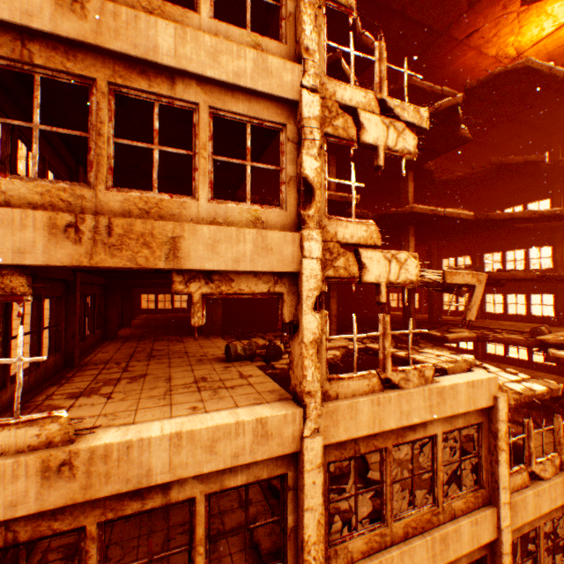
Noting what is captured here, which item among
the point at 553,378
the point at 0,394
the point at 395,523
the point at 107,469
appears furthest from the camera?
the point at 553,378

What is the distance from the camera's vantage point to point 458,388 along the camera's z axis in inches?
244

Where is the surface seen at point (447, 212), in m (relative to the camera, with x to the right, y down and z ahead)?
(7.98, -3.34, 13.62)

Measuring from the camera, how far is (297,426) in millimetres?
4738

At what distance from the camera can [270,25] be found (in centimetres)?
701

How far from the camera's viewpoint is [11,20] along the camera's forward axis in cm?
349

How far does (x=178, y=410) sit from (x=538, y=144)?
25.1m

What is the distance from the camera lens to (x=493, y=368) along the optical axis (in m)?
8.78

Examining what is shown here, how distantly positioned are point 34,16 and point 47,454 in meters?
5.50

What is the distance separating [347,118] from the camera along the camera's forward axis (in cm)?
551

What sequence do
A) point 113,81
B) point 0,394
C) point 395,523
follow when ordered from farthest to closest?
point 395,523 > point 0,394 > point 113,81

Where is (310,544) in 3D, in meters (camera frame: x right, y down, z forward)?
(0.47, 4.34, 4.67)

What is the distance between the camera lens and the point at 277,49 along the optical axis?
4973mm

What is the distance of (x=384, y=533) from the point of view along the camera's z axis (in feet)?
18.0

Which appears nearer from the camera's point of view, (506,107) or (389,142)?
(389,142)

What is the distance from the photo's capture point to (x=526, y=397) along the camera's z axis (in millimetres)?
7418

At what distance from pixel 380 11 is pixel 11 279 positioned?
56.1 ft

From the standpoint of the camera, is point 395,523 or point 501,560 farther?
point 501,560

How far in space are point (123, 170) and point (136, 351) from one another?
5914mm

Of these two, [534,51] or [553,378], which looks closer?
[534,51]

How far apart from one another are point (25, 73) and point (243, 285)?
4004mm

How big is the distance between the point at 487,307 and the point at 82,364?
90.6 m

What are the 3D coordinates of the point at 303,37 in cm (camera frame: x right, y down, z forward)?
(38, -431, 497)
